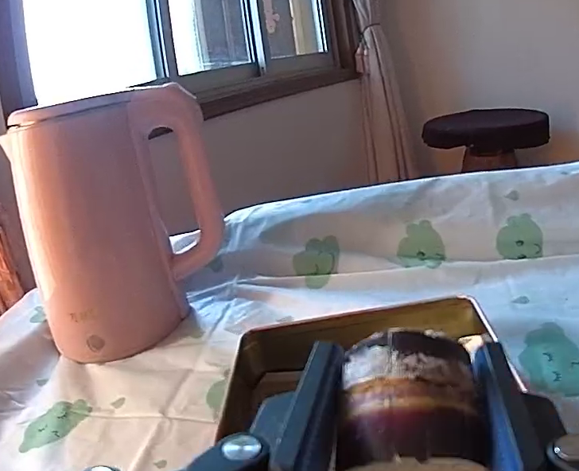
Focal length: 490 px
please estimate depth for the surface at (271, 373)
Measure in m. roughly 0.32 m
What's the depth to the surface at (316, 106)? Measure in m. roughly 2.07 m
Is the camera more than 0.2 m away from the surface at (441, 309)? yes
camera to the surface at (419, 85) distance pls
Measure in m. roughly 2.51 m
Quick one: depth of the surface at (264, 293)? Measure in m. roughly 0.43 m
